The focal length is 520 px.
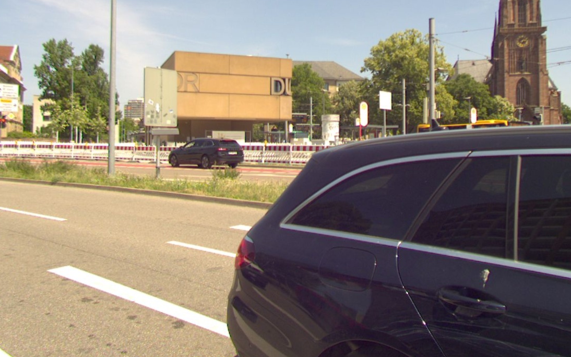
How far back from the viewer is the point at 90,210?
35.1ft

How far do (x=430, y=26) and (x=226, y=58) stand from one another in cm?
1806

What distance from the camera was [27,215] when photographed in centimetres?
1005

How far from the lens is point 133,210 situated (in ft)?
34.1

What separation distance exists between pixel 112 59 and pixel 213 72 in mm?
22391

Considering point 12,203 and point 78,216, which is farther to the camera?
point 12,203

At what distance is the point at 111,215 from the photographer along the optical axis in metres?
9.71

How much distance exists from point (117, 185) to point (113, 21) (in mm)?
5309

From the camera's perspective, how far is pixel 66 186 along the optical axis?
1523 cm

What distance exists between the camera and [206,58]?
37825 millimetres

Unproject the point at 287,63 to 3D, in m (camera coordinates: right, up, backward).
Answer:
(0.10, 8.76, -40.11)

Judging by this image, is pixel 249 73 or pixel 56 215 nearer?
pixel 56 215

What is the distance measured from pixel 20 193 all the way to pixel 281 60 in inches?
1108

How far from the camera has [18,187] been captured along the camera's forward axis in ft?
53.7

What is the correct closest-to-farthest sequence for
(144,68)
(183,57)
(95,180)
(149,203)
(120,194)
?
(149,203) → (120,194) → (144,68) → (95,180) → (183,57)

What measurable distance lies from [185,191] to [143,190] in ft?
4.03

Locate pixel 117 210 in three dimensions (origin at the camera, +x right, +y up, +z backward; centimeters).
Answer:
(-336, -59, -1053)

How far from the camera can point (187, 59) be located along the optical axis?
37.3 m

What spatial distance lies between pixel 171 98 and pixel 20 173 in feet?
29.6

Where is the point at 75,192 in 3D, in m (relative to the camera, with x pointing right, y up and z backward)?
(-5.71, -0.34, -14.32)

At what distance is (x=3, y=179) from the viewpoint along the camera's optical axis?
1786 centimetres

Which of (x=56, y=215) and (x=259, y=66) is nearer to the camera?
(x=56, y=215)

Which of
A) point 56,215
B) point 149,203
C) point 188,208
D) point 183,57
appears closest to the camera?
point 56,215
